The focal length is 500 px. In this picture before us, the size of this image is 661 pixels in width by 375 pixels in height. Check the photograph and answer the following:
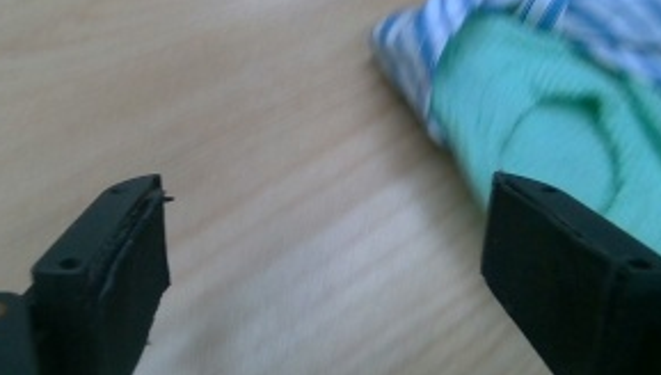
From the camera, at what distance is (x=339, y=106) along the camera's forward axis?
0.174m

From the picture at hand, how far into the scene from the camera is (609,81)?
17.2 cm

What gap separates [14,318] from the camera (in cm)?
5.9

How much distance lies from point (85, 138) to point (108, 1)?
0.209ft

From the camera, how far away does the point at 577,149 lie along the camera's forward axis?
0.166m

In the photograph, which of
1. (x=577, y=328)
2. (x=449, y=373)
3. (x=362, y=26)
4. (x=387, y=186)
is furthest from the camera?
(x=362, y=26)

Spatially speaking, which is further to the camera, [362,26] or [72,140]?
[362,26]

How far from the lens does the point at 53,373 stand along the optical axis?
0.066 metres

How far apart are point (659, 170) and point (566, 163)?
0.028 metres

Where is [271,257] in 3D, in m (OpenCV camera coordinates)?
(-0.018, 0.021, 0.148)

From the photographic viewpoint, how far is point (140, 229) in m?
0.082

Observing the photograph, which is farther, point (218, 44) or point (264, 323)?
point (218, 44)

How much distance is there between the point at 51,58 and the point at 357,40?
0.114 m

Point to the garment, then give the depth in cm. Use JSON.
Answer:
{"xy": [588, 133], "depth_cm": 16.8}

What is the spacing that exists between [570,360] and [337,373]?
0.228ft

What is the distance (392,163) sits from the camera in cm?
16.6

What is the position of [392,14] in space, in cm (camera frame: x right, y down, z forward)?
(2.3, -6.7, 19.5)

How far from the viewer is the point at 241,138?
0.539 ft
